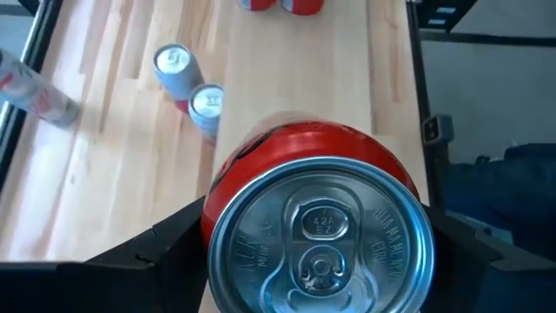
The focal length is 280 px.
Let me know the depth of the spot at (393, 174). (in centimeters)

7.7 centimeters.

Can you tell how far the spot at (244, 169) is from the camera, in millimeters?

79 millimeters.

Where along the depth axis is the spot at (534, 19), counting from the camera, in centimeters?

176.0 centimeters.

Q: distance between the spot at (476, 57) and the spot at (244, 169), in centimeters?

205.1 centimeters.

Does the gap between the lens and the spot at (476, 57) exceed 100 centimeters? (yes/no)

Yes.

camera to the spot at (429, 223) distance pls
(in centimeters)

7.5 centimeters.

